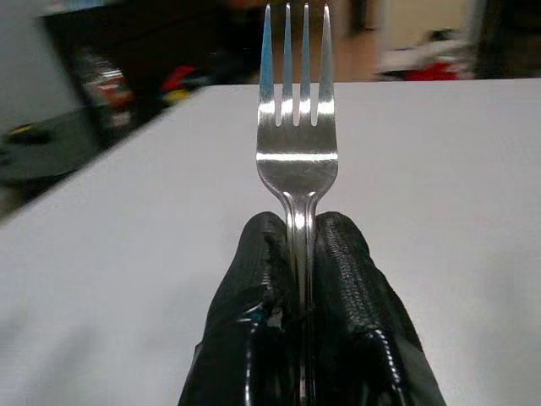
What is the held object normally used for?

It is normally used for picking up food and eating it.

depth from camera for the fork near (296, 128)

roughly 11.5cm

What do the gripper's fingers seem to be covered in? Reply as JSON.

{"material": "black rubbery or plastic-like material"}

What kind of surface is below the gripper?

It is a plain, pale, smooth surface that looks like a tabletop.

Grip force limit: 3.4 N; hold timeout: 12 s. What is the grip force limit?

The grip force limit is 3.4 N.

